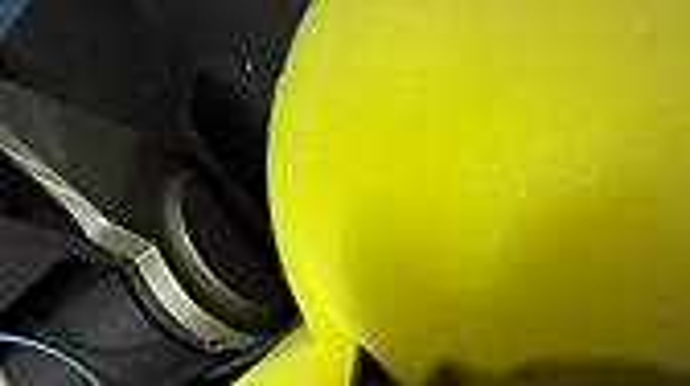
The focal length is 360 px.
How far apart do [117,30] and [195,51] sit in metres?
0.08

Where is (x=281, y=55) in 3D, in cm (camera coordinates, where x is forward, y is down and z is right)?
(24.6, -9.7, -3.7)

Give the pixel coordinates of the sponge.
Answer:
[482,186]

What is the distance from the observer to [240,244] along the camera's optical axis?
0.22 metres

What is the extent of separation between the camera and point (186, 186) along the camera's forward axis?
20.9 cm

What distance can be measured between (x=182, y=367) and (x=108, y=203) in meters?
0.10

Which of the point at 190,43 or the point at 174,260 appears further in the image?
the point at 190,43

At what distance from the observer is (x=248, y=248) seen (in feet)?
0.72

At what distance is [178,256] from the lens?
18.4 centimetres

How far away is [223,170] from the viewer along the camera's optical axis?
0.22m

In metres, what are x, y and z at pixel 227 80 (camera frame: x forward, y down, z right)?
(0.260, -0.084, -0.078)

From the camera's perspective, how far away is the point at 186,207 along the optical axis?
199mm

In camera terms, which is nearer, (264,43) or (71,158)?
(71,158)

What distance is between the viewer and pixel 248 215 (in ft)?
0.74

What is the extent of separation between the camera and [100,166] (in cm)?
18.2

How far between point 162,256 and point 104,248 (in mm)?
26

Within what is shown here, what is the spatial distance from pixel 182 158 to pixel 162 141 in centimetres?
7.3
